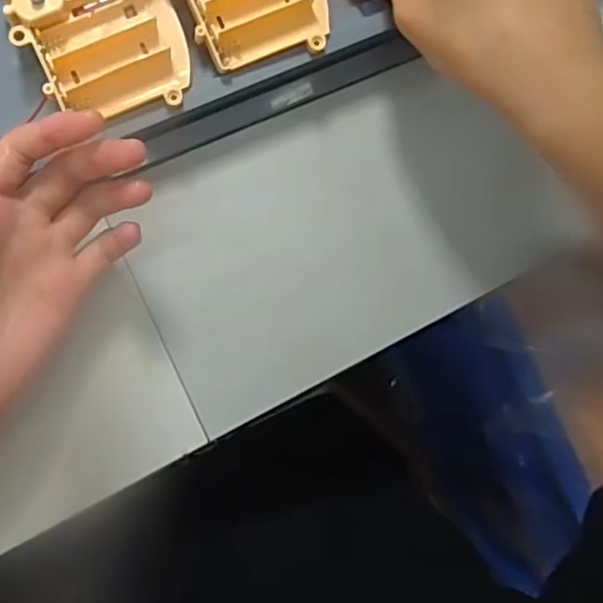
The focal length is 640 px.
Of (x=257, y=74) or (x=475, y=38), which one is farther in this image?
(x=257, y=74)

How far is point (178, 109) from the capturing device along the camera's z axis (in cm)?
28.6

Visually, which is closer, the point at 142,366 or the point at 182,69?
the point at 182,69

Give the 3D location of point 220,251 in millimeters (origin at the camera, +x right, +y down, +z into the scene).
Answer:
(-43, -26, 335)

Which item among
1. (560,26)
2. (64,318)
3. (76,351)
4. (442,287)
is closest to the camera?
(560,26)

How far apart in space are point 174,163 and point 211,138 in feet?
0.076

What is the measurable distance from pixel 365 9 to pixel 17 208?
20.0 cm

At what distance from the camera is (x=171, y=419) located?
1.082 feet

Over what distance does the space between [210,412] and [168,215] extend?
0.336 ft

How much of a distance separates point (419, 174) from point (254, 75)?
0.115 meters

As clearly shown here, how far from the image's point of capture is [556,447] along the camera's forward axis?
0.473 m

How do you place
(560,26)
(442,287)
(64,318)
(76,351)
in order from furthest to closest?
(442,287) → (76,351) → (64,318) → (560,26)

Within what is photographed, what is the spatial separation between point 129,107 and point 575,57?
0.603 feet

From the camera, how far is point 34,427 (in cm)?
30.7

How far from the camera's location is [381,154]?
0.352 meters

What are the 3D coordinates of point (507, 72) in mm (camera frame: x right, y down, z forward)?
(79, -89, 250)

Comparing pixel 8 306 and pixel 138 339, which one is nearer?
pixel 8 306

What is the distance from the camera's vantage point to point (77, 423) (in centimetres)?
31.6

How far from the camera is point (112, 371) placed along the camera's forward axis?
32.0 cm

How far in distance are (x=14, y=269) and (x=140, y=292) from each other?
0.259ft

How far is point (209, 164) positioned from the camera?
1.064 ft

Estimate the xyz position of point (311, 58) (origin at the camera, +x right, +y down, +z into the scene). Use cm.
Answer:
(0.6, -11.9, 30.1)

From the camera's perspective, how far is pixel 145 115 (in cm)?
28.0
